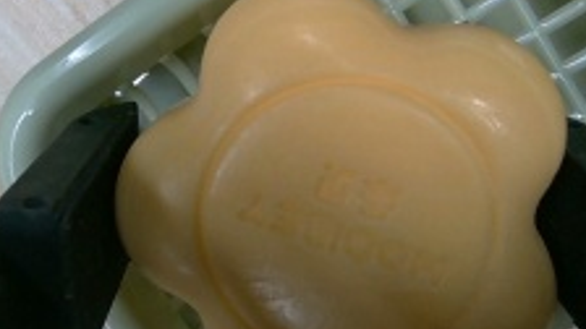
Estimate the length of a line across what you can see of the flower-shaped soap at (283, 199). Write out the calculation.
True size: about 5.6 cm
Opposite edges: (119, 199), (537, 199)
Size in pixels = 537 - 119 = 418 px
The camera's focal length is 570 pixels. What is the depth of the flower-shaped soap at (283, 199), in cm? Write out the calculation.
Depth = focal length * true size / size in pixels = 570 * 5.6 / 418 = 7.6 cm
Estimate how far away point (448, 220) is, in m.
0.069
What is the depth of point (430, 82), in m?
0.071
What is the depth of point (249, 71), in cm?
7.2
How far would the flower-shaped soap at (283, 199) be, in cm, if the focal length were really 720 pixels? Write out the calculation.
Depth = focal length * true size / size in pixels = 720 * 5.6 / 418 = 9.6 cm
